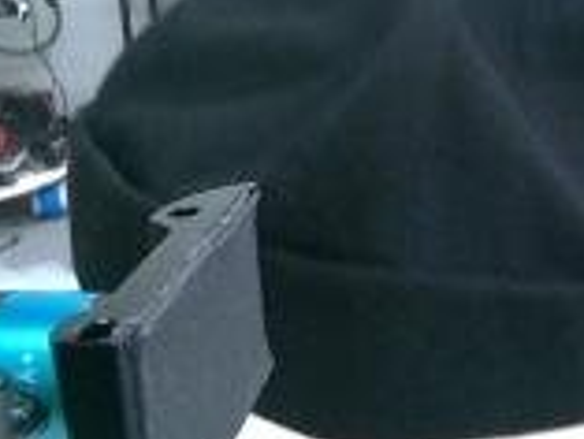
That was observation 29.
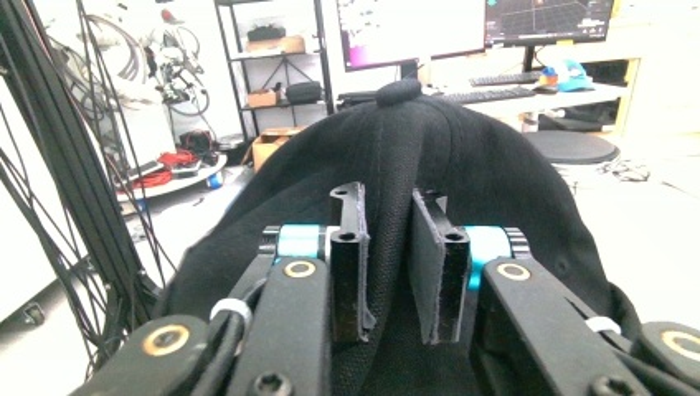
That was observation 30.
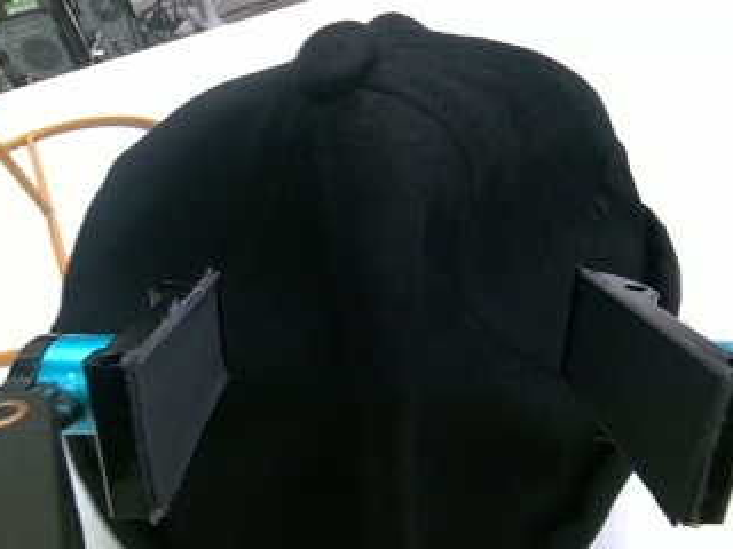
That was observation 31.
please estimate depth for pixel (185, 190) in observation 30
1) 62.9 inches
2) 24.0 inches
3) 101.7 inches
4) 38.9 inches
3
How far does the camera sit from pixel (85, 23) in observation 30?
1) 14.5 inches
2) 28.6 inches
2
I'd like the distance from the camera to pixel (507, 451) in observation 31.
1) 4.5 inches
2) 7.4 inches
1
